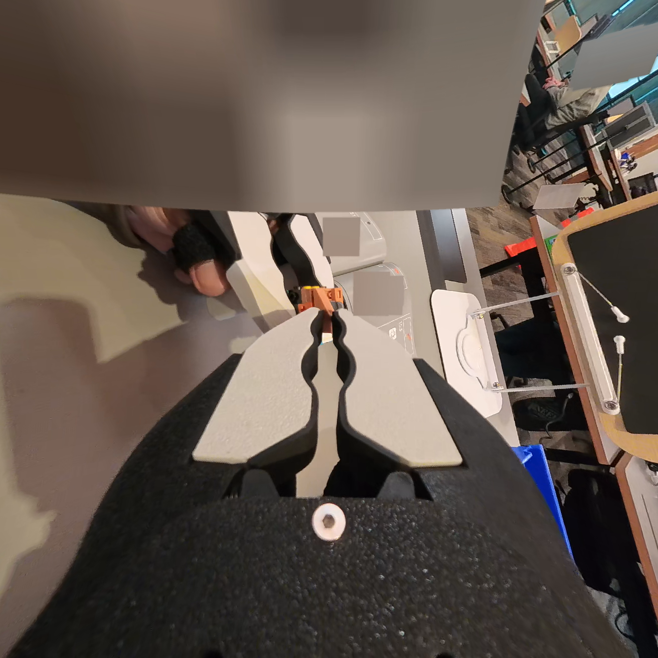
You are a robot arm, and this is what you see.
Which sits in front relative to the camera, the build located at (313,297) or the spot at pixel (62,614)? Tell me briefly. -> The spot at pixel (62,614), by the look of it.
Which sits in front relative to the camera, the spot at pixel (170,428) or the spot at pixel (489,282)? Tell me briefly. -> The spot at pixel (170,428), by the look of it.
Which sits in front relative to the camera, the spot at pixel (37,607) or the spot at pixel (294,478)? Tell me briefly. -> The spot at pixel (37,607), by the look of it.
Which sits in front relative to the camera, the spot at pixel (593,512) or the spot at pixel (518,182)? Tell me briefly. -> The spot at pixel (593,512), by the look of it.
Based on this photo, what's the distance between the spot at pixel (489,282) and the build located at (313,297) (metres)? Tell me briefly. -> approx 2.898 meters
